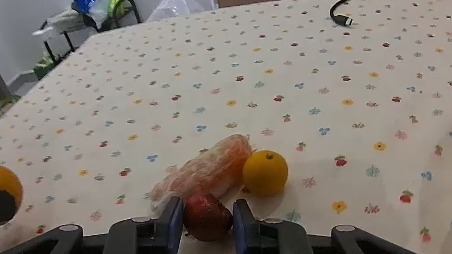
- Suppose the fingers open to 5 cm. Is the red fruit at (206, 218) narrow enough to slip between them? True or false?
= True.
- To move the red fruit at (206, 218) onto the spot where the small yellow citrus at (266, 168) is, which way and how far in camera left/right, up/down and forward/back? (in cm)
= 3.1 right, 1.6 up and 3.6 forward
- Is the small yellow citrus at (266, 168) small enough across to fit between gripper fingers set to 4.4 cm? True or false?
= True.
